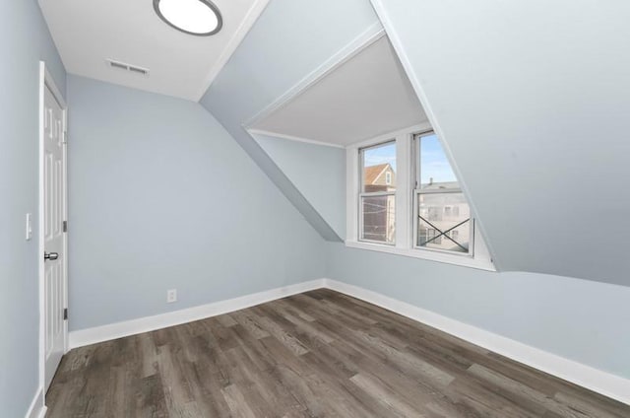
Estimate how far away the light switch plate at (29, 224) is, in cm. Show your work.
Endpoints: (28, 212), (28, 240)
True size ≈ 14.5 cm
Size in the image = 240 − 212 = 28 px
Focal length ≈ 260 px
Depth = focal length × true size ÷ size in the image = 260 × 14.5 ÷ 28 = 134.6 cm
